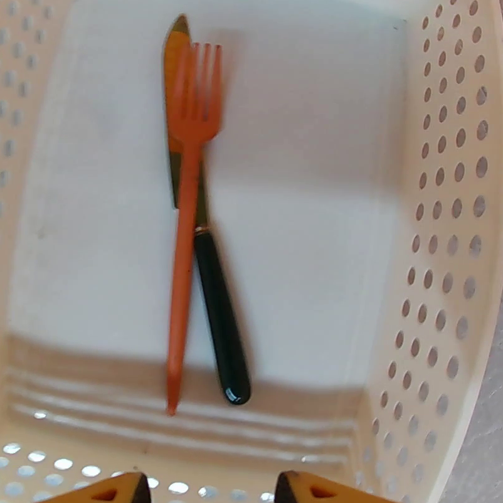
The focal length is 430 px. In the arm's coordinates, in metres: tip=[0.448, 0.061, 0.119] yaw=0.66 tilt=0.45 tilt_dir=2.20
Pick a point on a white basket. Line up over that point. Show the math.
White basket: at (493, 174)
Going straight down, the gripper lands at: (206, 364)
Offset right in the picture ≈ 0.099 m
Offset up in the picture ≈ 0.080 m
Picture right, in the arm's axes = (cos(yaw), sin(yaw)) = (cos(0.66), sin(0.66)) = (0.790, 0.613)
Picture up, in the arm's axes = (-sin(yaw), cos(yaw)) = (-0.613, 0.790)
Move = offset right × picture right + offset up × picture up = 0.099 × (0.790, 0.613) + 0.080 × (-0.613, 0.790) = (0.029, 0.124) m
Target = tip + move = (0.448, 0.061) + (0.029, 0.124) = (0.477, 0.185) m
Distance to move = √(0.029² + 0.124²) = 0.127 m
Lined up already (within 0.02 m)? 0.127 ≥ 0.02, so no
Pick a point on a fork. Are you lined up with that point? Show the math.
Fork: at (186, 206)
Going straight down, the gripper lands at: (206, 364)
Offset right in the picture ≈ -0.009 m
Offset up in the picture ≈ 0.075 m
Picture right, in the arm's axes = (cos(yaw), sin(yaw)) = (cos(0.66), sin(0.66)) = (0.790, 0.613)
Picture up, in the arm's axes = (-sin(yaw), cos(yaw)) = (-0.613, 0.790)
Move = offset right × picture right + offset up × picture up = -0.009 × (0.790, 0.613) + 0.075 × (-0.613, 0.790) = (-0.053, 0.054) m
Target = tip + move = (0.448, 0.061) + (-0.053, 0.054) = (0.395, 0.115) m
Distance to move = √((-0.053)² + 0.054²) = 0.076 m
Lined up (within 0.02 m)? 0.076 ≥ 0.02, so no
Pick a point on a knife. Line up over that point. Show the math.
Knife: at (224, 325)
Going straight down, the gripper lands at: (206, 364)
Offset right in the picture ≈ 0.008 m
Offset up in the picture ≈ 0.020 m
Picture right, in the arm's axes = (cos(yaw), sin(yaw)) = (cos(0.66), sin(0.66)) = (0.790, 0.613)
Picture up, in the arm's axes = (-sin(yaw), cos(yaw)) = (-0.613, 0.790)
Move = offset right × picture right + offset up × picture up = 0.008 × (0.790, 0.613) + 0.020 × (-0.613, 0.790) = (-0.006, 0.021) m
Target = tip + move = (0.448, 0.061) + (-0.006, 0.021) = (0.442, 0.082) m
Distance to move = √((-0.006)² + 0.021²) = 0.022 m
Lined up already (within 0.02 m)? 0.022 ≥ 0.02, so no
